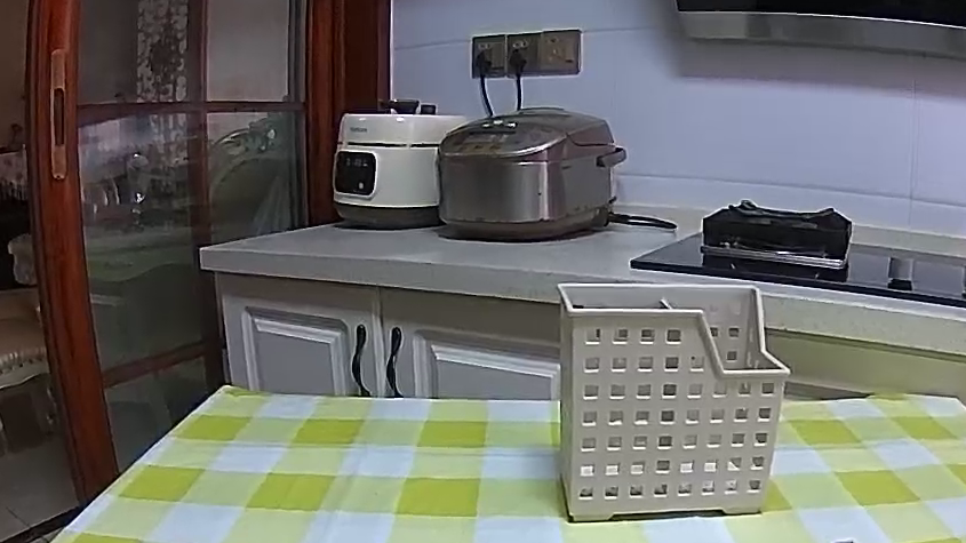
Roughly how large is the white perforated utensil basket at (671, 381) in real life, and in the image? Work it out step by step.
Actual size ≈ 16.3 cm
Opposite edges: (673, 283), (675, 511)
Apparent size = √((675 − 673)² + (511 − 283)²) = 228 px
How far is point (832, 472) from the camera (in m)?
0.54
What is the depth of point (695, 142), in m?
1.32
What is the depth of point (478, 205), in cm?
113.4
